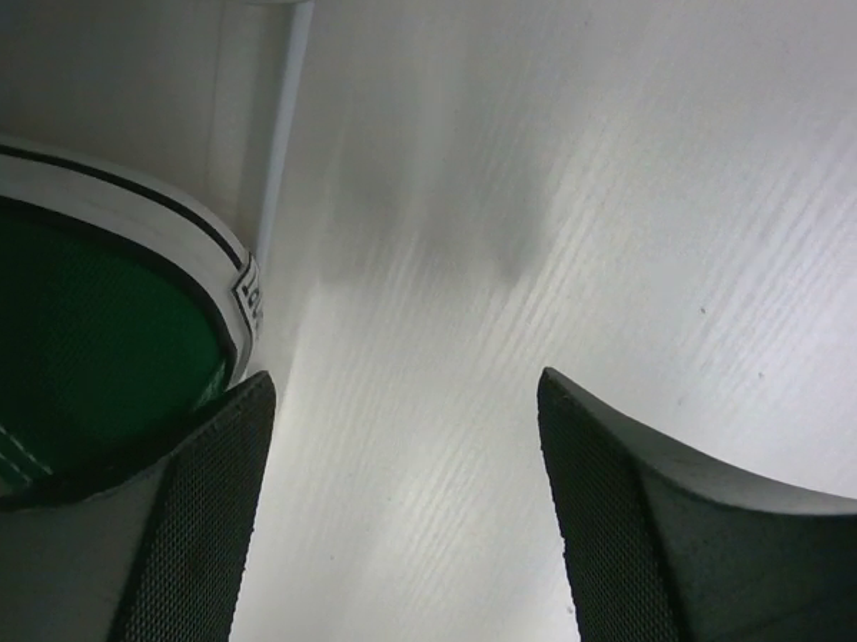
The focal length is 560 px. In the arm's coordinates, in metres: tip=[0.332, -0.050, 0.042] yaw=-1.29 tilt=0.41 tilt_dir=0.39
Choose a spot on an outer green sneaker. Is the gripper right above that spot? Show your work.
Outer green sneaker: at (120, 255)
Where the gripper would land: (406, 323)
Error right in the image ≈ -0.059 m
Error up in the image ≈ 0.042 m
Image right, in the arm's axes = (cos(yaw), sin(yaw)) = (cos(-1.29), sin(-1.29)) = (0.277, -0.961)
Image up, in the arm's axes = (-sin(yaw), cos(yaw)) = (0.961, 0.277)
Move = error right × image right + error up × image up = -0.059 × (0.277, -0.961) + 0.042 × (0.961, 0.277) = (0.024, 0.068) m
Target = tip + move = (0.332, -0.050) + (0.024, 0.068) = (0.356, 0.018) m
Length of the move = √(0.024² + 0.068²) = 0.072 m
Lined up (within 0.02 m)? 0.072 ≥ 0.02, so no
